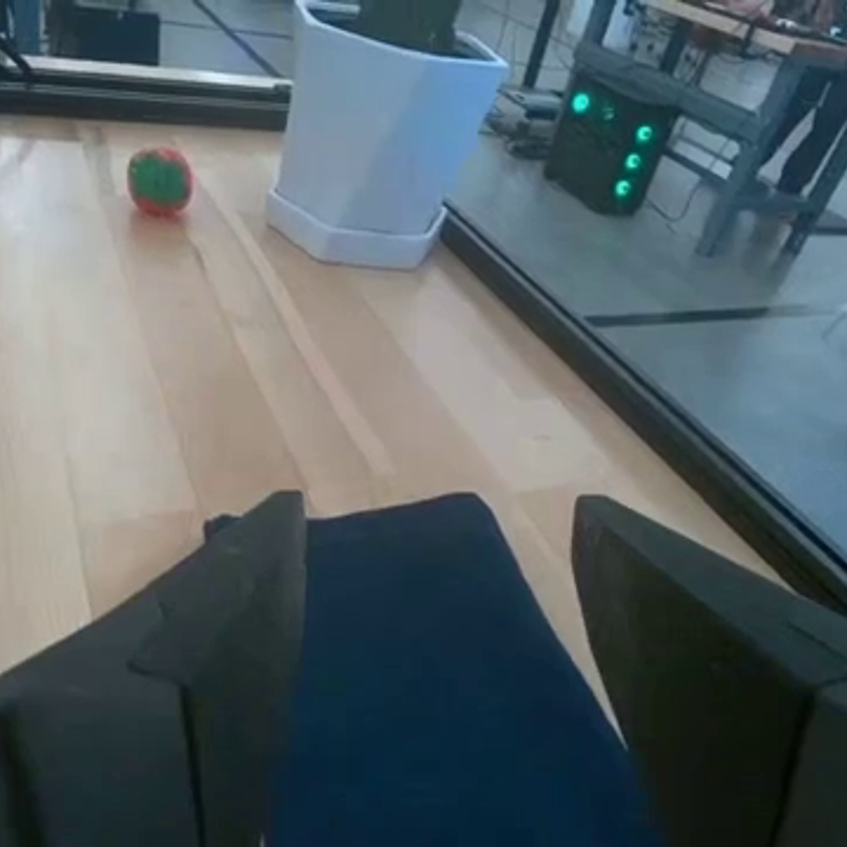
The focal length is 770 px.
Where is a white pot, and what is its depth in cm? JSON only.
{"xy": [389, 102], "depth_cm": 45.4}
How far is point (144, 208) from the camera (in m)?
0.518
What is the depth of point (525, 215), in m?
3.042
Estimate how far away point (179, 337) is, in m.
0.412
